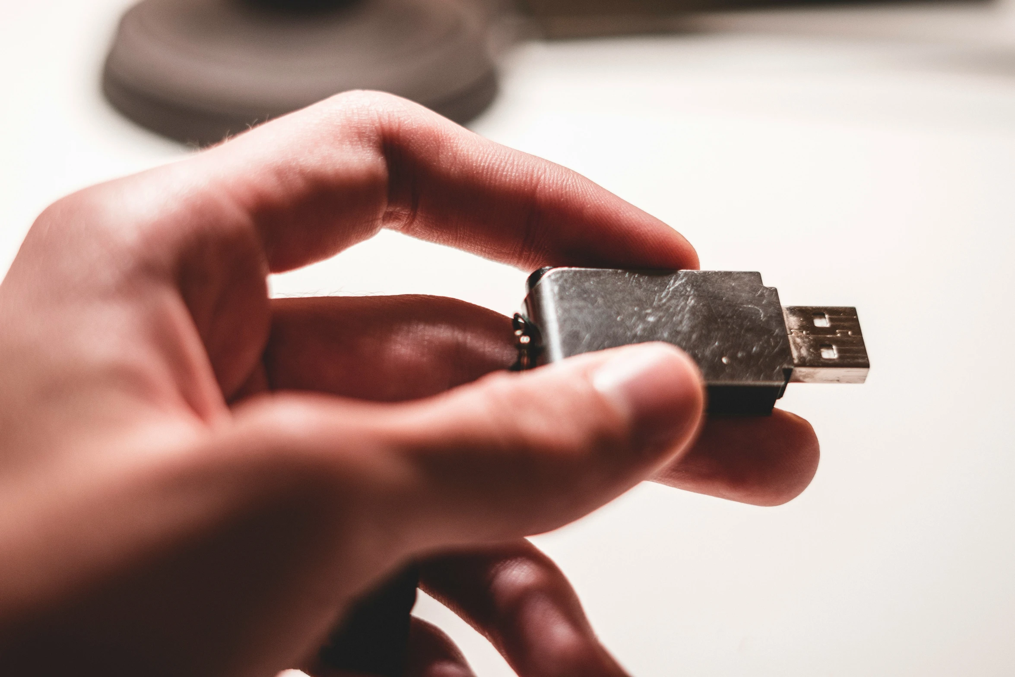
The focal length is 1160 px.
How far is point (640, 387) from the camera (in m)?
0.141
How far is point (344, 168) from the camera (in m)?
0.178
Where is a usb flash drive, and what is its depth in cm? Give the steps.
Pixel: (697, 326)
Opposite edges: (527, 302), (865, 356)
Apparent span = √((865 - 527)² + (356 - 302)²) = 342 px
Real span ≈ 5.1 cm
Depth = focal length · real span / apparent span = 1160 · 5.1 / 342 = 17.3 cm
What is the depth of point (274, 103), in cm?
24.0
